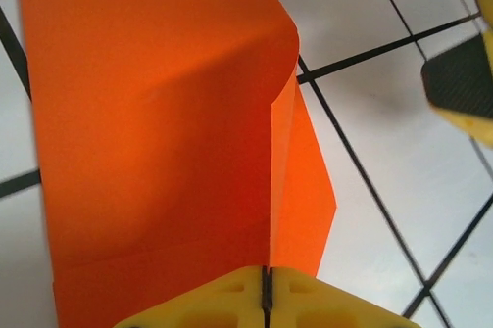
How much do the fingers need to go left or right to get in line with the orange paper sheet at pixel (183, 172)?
left: 2.5 cm
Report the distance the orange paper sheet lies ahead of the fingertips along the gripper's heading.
3.1 cm
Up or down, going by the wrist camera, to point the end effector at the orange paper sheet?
up
